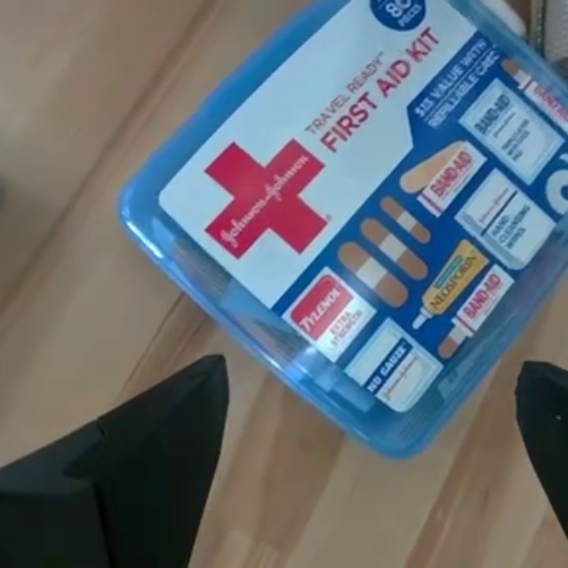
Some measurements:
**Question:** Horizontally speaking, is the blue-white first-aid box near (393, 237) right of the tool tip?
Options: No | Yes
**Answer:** Yes

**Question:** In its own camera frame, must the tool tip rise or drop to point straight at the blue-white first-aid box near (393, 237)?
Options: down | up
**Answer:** up

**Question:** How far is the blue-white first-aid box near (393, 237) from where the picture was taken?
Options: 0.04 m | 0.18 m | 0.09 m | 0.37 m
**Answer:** 0.18 m

